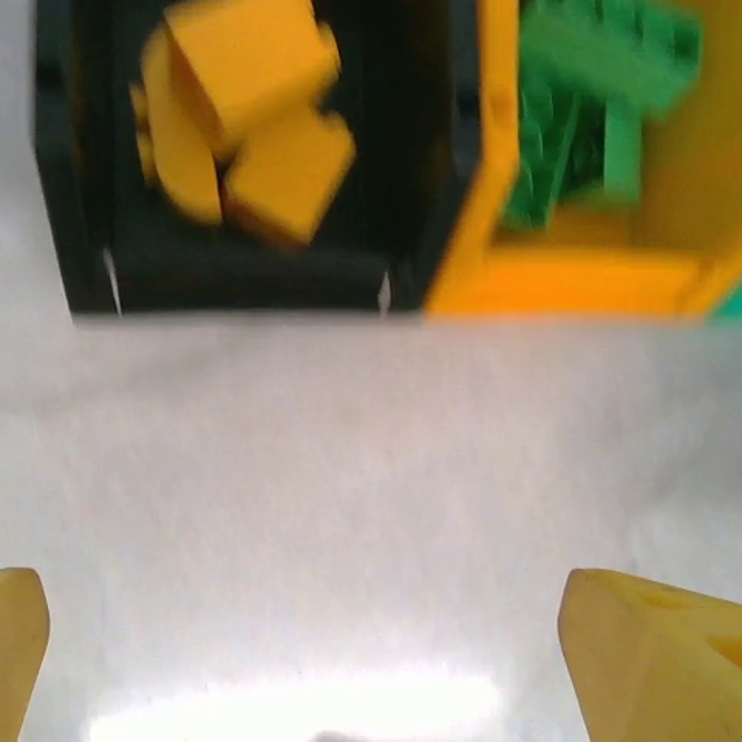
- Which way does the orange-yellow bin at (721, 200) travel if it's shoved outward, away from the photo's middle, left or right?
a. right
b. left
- a
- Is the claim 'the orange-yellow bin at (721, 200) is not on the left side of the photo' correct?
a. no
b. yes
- b
